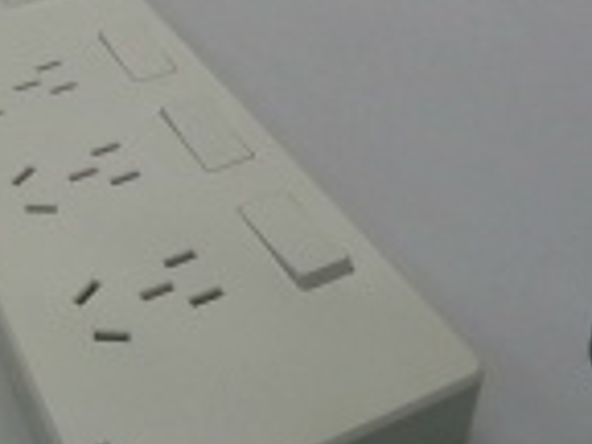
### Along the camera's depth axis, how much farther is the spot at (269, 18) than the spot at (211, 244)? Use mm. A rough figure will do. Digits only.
114

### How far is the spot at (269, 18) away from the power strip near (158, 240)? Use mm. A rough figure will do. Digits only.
141

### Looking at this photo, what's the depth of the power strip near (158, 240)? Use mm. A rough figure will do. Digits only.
211

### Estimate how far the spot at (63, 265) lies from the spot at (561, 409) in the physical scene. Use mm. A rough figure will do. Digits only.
115

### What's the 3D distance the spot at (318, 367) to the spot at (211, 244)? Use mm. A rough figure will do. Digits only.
40

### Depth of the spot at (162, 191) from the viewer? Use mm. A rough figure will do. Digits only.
223

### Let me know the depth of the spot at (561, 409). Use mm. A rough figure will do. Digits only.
220

